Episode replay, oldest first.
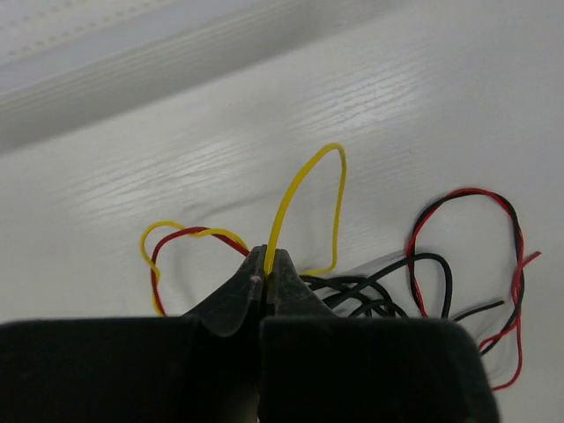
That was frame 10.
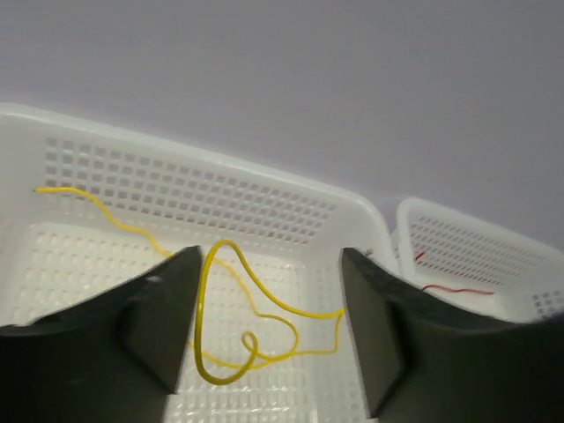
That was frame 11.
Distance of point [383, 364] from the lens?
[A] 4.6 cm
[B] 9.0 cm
B
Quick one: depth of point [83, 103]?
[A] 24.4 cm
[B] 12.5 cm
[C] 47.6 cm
A
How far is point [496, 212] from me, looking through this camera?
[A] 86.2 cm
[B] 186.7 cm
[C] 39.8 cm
C
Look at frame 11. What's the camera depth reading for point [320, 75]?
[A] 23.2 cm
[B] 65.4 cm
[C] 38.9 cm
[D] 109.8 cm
A
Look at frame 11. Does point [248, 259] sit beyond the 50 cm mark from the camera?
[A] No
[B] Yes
A
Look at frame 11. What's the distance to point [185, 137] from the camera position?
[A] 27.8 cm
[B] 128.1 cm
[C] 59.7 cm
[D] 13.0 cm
A
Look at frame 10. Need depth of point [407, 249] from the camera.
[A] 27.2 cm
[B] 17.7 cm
A
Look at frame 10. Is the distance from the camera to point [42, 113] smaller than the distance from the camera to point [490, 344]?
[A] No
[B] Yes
B
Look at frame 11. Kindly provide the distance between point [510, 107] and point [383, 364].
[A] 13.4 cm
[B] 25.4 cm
B
